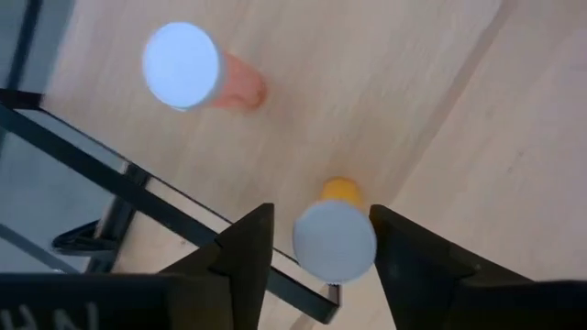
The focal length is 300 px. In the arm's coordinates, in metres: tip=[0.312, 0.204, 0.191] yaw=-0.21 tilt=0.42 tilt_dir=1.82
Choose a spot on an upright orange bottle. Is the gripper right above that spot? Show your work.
Upright orange bottle: at (335, 236)
Where the gripper would land: (323, 219)
Error right in the image ≈ 0.006 m
Error up in the image ≈ -0.001 m
Image right, in the arm's axes = (cos(yaw), sin(yaw)) = (cos(-0.21), sin(-0.21)) = (0.978, -0.208)
Image up, in the arm's axes = (-sin(yaw), cos(yaw)) = (0.208, 0.978)
Move = error right · image right + error up · image up = 0.006 · (0.978, -0.208) + (-0.001) · (0.208, 0.978) = (0.006, -0.002) m
Target = tip + move = (0.312, 0.204) + (0.006, -0.002) = (0.318, 0.202) m
Length of the move = √(0.006² + (-0.002)²) = 0.006 m
Lined up (within 0.02 m)? 0.006 < 0.02, so yes
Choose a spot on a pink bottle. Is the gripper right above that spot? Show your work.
Pink bottle: at (198, 71)
Where the gripper would land: (323, 219)
Error right in the image ≈ -0.035 m
Error up in the image ≈ 0.049 m
Image right, in the arm's axes = (cos(yaw), sin(yaw)) = (cos(-0.21), sin(-0.21)) = (0.978, -0.208)
Image up, in the arm's axes = (-sin(yaw), cos(yaw)) = (0.208, 0.978)
Move = error right · image right + error up · image up = -0.035 · (0.978, -0.208) + 0.049 · (0.208, 0.978) = (-0.024, 0.055) m
Target = tip + move = (0.312, 0.204) + (-0.024, 0.055) = (0.288, 0.259) m
Length of the move = √((-0.024)² + 0.055²) = 0.060 m
Lined up (within 0.02 m)? 0.060 ≥ 0.02, so no
